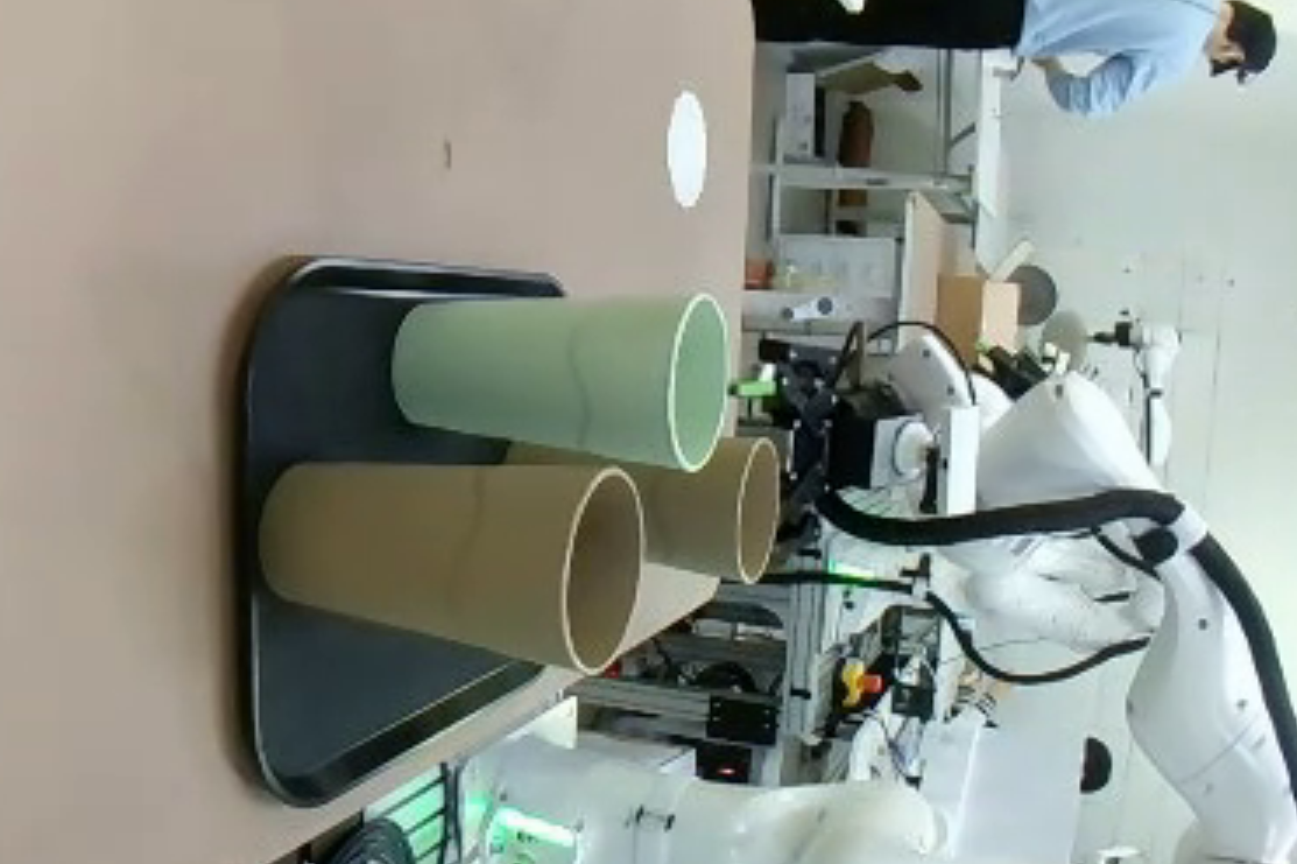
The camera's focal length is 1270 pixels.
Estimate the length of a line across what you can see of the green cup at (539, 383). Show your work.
True size: about 17.2 cm
Endpoints: (393, 383), (725, 383)
Size in pixels = 725 - 393 = 332 px
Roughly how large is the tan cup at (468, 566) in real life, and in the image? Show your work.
True size: about 17.0 cm
Endpoints: (263, 566), (641, 566)
Size in pixels = 641 - 263 = 378 px
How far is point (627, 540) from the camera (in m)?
0.560
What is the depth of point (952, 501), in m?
0.853
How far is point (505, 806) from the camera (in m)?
1.120
